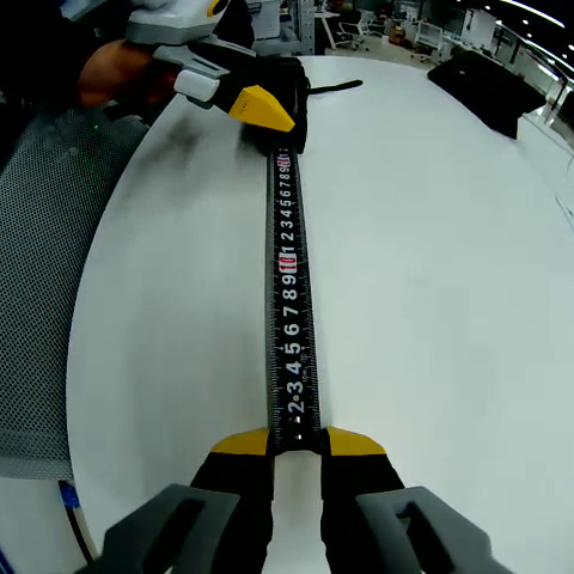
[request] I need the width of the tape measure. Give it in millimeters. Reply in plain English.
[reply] 22 mm or so.
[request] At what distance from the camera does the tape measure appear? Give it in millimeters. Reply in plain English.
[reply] I'd estimate 117 mm.
